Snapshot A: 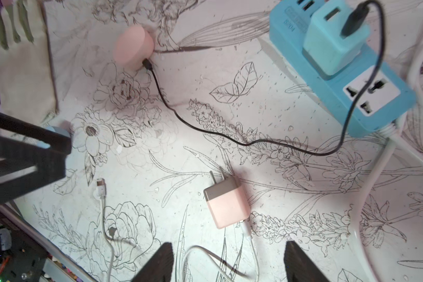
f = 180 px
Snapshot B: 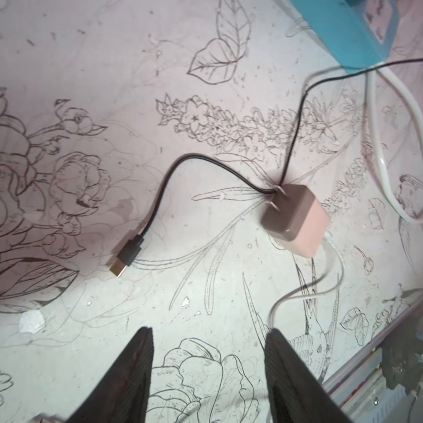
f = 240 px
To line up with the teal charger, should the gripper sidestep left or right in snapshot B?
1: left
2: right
2: right
